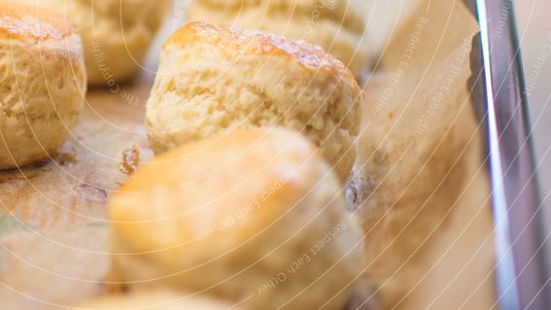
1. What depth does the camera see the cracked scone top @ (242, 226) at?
32.6 centimeters
